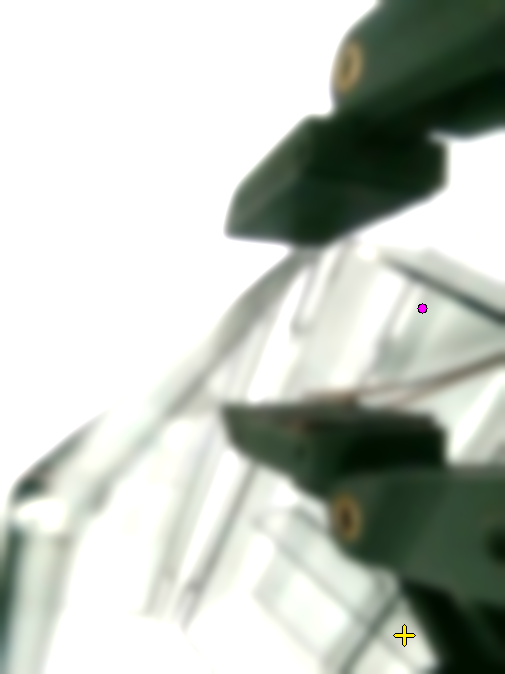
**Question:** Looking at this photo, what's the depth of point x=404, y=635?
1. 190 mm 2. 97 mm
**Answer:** 1

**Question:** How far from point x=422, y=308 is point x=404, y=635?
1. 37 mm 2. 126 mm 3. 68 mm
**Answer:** 2

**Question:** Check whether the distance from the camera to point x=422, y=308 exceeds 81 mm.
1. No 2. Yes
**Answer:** 2

